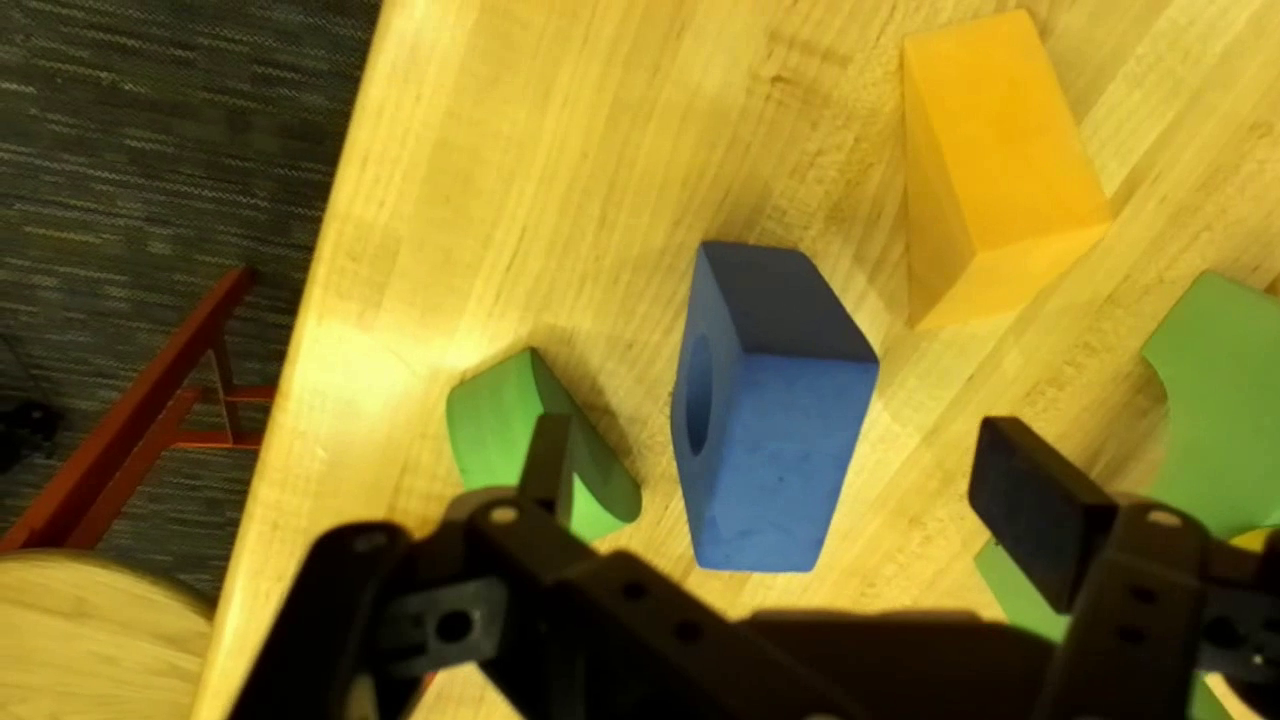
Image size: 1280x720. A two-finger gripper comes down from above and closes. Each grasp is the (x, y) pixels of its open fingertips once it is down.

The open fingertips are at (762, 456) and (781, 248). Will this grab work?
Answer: No

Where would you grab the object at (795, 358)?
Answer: [[629, 407], [882, 432]]

